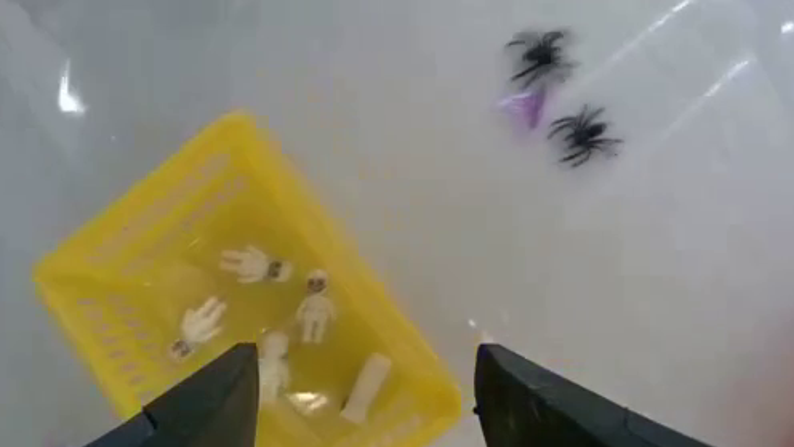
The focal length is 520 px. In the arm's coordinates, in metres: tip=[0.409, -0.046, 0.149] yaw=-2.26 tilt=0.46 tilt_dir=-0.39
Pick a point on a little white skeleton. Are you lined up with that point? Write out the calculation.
Little white skeleton: pixel (248, 261)
Going straight down, the gripper lands at: (393, 350)
Offset right in the image ≈ -0.069 m
Offset up in the image ≈ 0.041 m
Image right, in the arm's axes = (cos(yaw), sin(yaw)) = (cos(-2.26), sin(-2.26)) = (-0.636, -0.772)
Image up, in the arm's axes = (-sin(yaw), cos(yaw)) = (0.772, -0.636)
Move = offset right × image right + offset up × image up = -0.069 × (-0.636, -0.772) + 0.041 × (0.772, -0.636) = (0.076, 0.027) m
Goal = tip + move = (0.409, -0.046) + (0.076, 0.027) = (0.485, -0.019) m
Distance to move = √(0.076² + 0.027²) = 0.081 m
Lined up (within 0.02 m)? 0.081 ≥ 0.02, so no
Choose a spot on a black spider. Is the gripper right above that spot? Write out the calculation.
Black spider: pixel (545, 58)
Going straight down, the gripper lands at: (393, 350)
Offset right in the image ≈ 0.075 m
Offset up in the image ≈ 0.143 m
Image right, in the arm's axes = (cos(yaw), sin(yaw)) = (cos(-2.26), sin(-2.26)) = (-0.636, -0.772)
Image up, in the arm's axes = (-sin(yaw), cos(yaw)) = (0.772, -0.636)
Move = offset right × image right + offset up × image up = 0.075 × (-0.636, -0.772) + 0.143 × (0.772, -0.636) = (0.063, -0.149) m
Goal = tip + move = (0.409, -0.046) + (0.063, -0.149) = (0.472, -0.195) m
Distance to move = √(0.063² + (-0.149)²) = 0.162 m
Lined up (within 0.02 m)? 0.162 ≥ 0.02, so no
